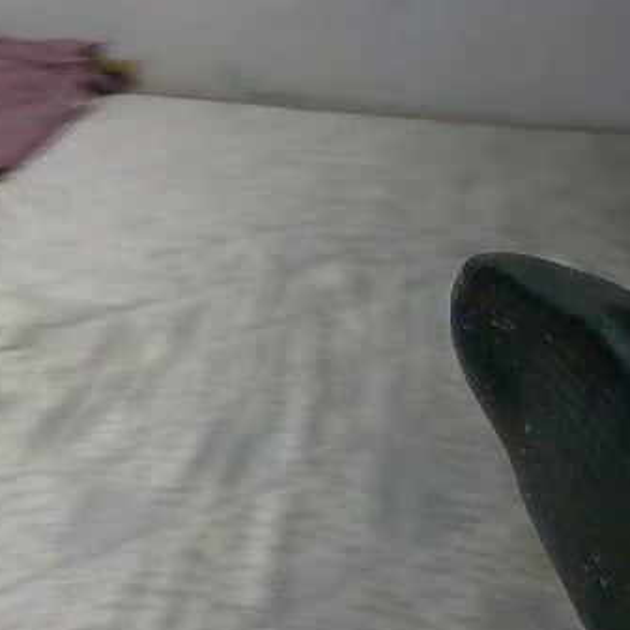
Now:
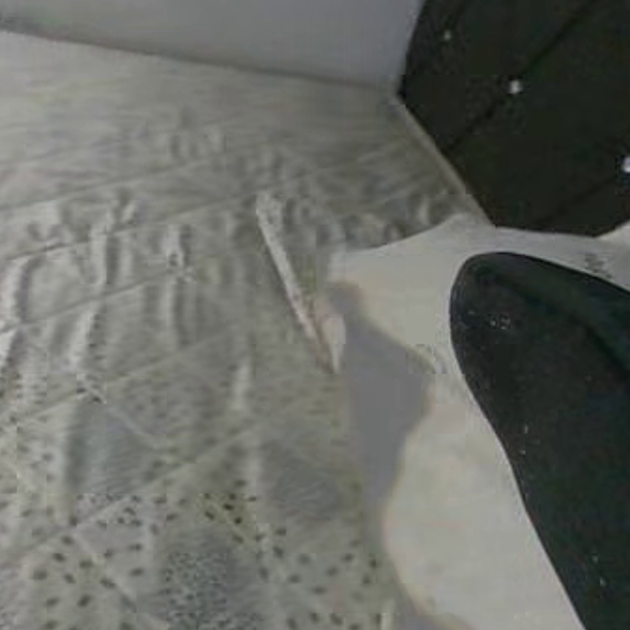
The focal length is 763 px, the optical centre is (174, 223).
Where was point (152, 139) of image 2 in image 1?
[427, 201]
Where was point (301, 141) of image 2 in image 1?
[590, 197]
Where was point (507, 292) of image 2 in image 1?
on the gripper
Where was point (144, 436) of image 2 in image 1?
[449, 488]
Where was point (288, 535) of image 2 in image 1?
hidden
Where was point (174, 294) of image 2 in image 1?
hidden
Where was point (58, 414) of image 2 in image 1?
[363, 461]
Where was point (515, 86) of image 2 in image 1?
out of view
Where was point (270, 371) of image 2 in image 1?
hidden
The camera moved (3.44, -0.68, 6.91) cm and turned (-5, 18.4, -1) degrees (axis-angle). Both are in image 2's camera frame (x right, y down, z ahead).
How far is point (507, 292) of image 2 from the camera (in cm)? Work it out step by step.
Match in image 1: it moves with the camera, so can't triangulate
Depth ~ 9.1 cm
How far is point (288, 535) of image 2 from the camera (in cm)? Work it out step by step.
Match in image 1: hidden, so can't triangulate
Depth ~ 53.5 cm
